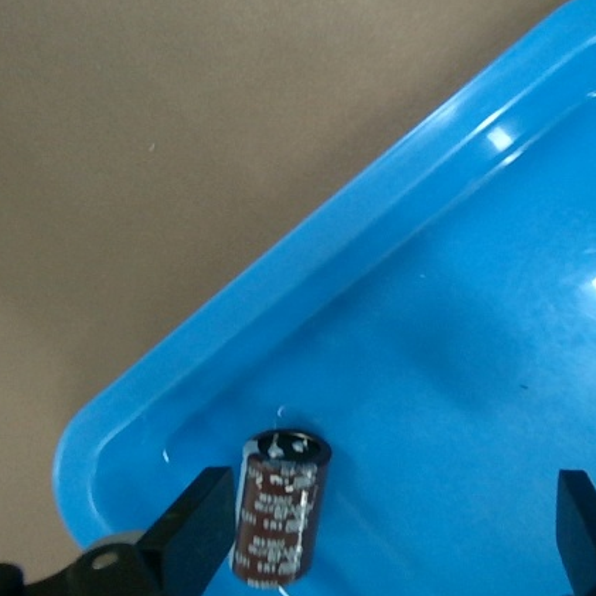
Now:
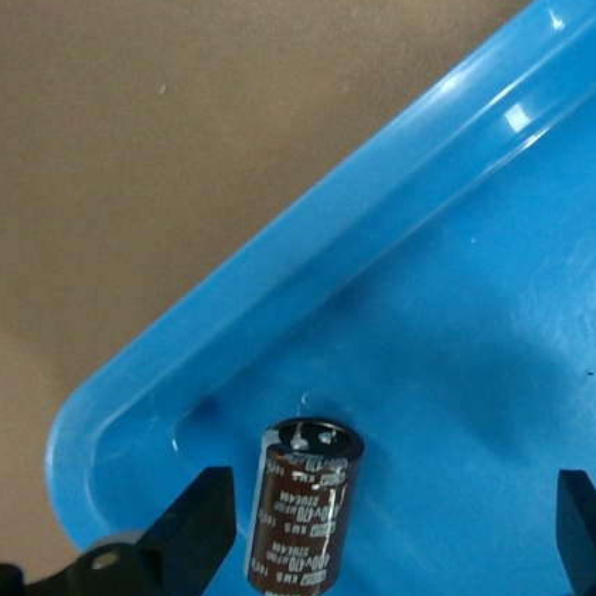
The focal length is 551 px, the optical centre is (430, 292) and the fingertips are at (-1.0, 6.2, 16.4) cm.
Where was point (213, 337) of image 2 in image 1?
[201, 363]
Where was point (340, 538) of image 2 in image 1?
[312, 532]
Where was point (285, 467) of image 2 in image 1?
[263, 473]
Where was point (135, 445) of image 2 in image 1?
[131, 457]
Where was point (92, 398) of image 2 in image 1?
[95, 417]
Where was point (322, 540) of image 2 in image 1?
[296, 534]
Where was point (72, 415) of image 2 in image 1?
[77, 432]
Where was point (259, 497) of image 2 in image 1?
[242, 498]
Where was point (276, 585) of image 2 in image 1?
[257, 574]
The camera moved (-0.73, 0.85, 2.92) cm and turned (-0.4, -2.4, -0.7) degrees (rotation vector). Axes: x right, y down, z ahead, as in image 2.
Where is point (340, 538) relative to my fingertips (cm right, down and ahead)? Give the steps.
Same point in image 1: (312, 532)
Lens distortion: small, but the shift is too small to rely on once the turn is undone
Depth ~ 16.3 cm
Right of the camera = (x - centre x) * depth / focal length = (340 - 430) * 16.3 / 551 = -2.7 cm
Down from the camera = (y - centre y) * depth / focal length = (538 - 292) * 16.3 / 551 = 7.3 cm
From the fingertips = (right, down, depth) - fingertips = (-2.7, 7.3, 16.3) - (-1.0, 6.2, 16.4) = (-1.7, 1.1, -0.1) cm
If I closed now, would that point be between the fingertips? maybe
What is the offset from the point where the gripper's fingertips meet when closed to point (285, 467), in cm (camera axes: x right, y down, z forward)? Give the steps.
Same point in image 1: (263, 473)
Lens distortion: small
Without the rotation = (263, 473) rotated by (0.4, 2.4, 0.7) degrees = (286, 465)
Parallax in y = 465 - 467 = -2 px, too small to triangulate
Depth ~ 15.2 cm
Right of the camera = (x - centre x) * depth / focal length = (285 - 430) * 15.2 / 551 = -4.0 cm
Down from the camera = (y - centre y) * depth / focal length = (467 - 292) * 15.2 / 551 = 4.8 cm
From the fingertips = (right, down, depth) - fingertips = (-4.0, 4.8, 15.2) - (-1.0, 6.2, 16.4) = (-3.0, -1.4, -1.2) cm
If I closed now, would that point be between the fingertips? maybe
